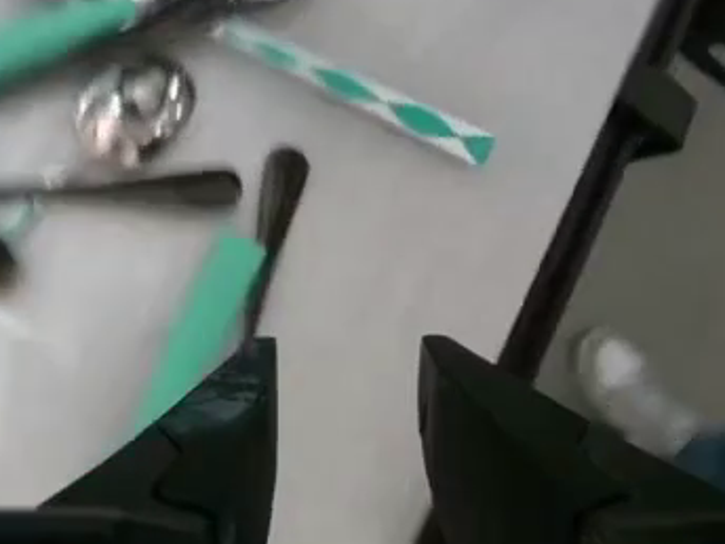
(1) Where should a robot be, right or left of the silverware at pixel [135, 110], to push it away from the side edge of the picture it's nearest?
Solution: left
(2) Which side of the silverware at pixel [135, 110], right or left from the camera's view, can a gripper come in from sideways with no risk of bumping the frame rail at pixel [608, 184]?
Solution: left
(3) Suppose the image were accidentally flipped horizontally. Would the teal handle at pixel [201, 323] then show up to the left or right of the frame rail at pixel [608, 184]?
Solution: right
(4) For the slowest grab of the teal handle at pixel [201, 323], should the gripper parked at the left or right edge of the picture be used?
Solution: right
